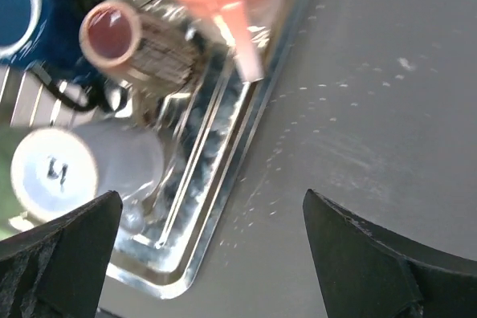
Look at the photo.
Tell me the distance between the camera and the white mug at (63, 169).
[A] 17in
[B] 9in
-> [B] 9in
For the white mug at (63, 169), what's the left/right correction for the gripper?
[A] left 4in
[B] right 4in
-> [A] left 4in
